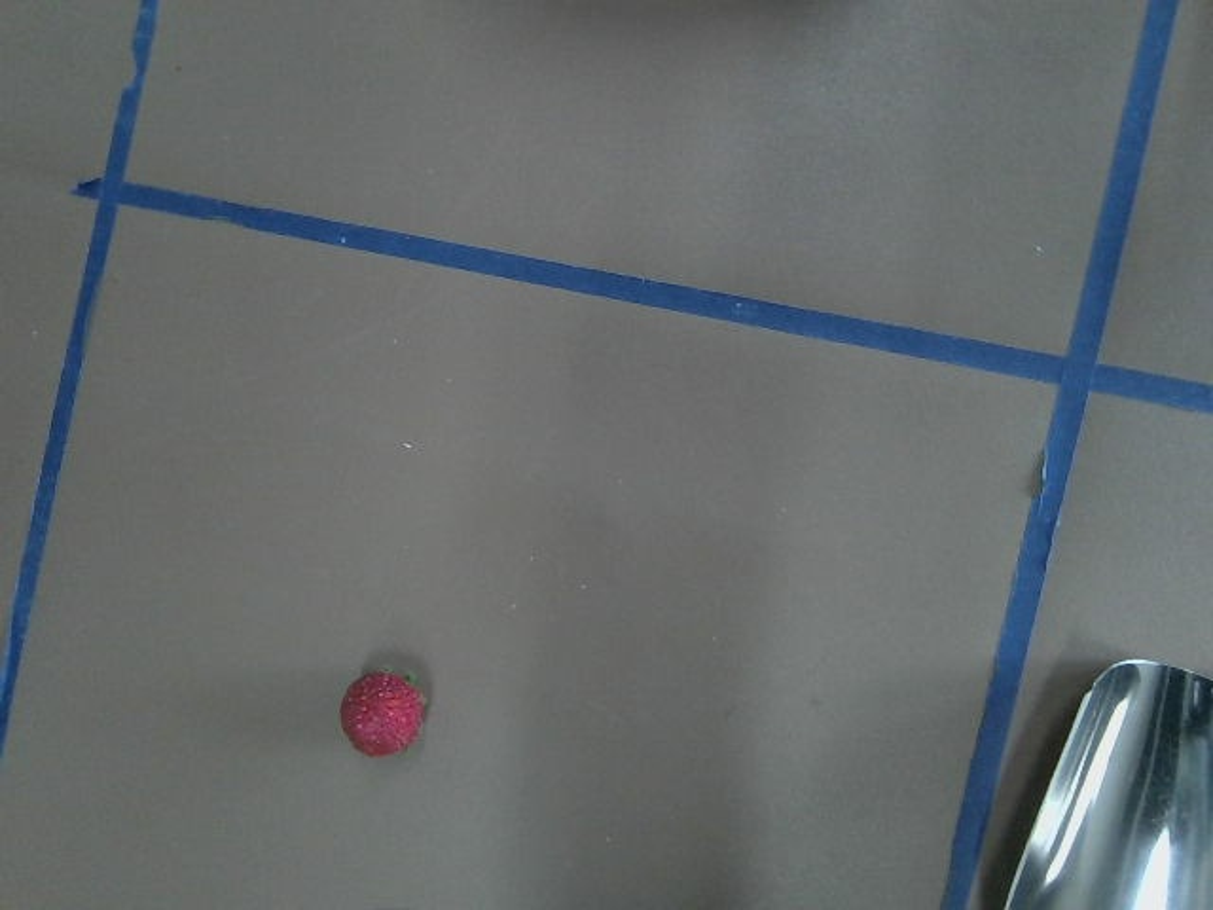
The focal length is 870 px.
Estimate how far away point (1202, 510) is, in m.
0.311
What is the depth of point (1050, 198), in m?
0.321
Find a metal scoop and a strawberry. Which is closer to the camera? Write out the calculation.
Metal scoop: pixel (1122, 835), depth ≈ 30.3 cm
Strawberry: pixel (381, 706), depth ≈ 33.7 cm
Compare the depths: 30.3 < 33.7
Answer: metal scoop
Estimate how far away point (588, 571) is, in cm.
34.8
